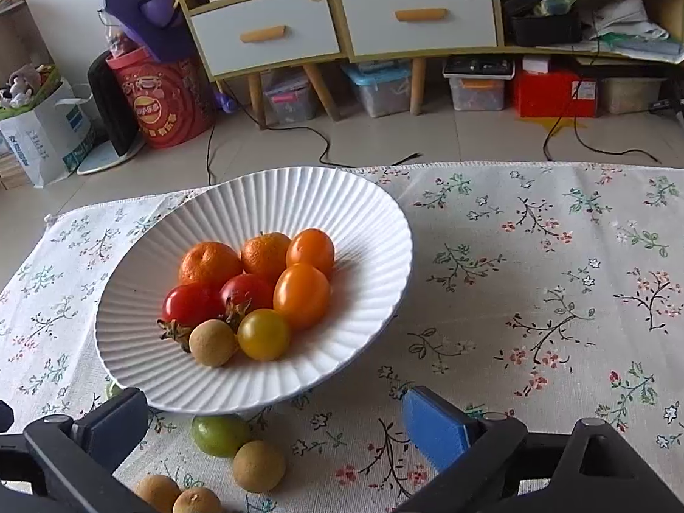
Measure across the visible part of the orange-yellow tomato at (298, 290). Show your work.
Physical span ≈ 3.3 cm
Opposite edges: (282, 274), (323, 316)
Apparent span = √((323 − 282)² + (316 − 274)²) = 59 px
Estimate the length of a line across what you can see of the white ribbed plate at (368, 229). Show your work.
Physical span ≈ 19.8 cm
Opposite edges: (107, 369), (402, 213)
Apparent span = √((402 − 107)² + (369 − 213)²) = 334 px
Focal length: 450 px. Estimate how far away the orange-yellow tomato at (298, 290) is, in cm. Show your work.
Depth = focal length × physical span / apparent span = 450 × 3.3 / 59 = 25.2 cm
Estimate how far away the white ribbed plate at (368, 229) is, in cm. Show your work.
Depth = focal length × physical span / apparent span = 450 × 19.8 / 334 = 26.7 cm
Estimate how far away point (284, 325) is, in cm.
23.4
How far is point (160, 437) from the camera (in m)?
0.258
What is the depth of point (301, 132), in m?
1.179
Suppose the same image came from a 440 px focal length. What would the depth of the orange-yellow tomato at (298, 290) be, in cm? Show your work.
Depth = focal length × physical span / apparent span = 440 × 3.3 / 59 = 24.6 cm
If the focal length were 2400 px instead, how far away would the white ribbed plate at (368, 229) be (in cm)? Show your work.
Depth = focal length × physical span / apparent span = 2400 × 19.8 / 334 = 142.3 cm
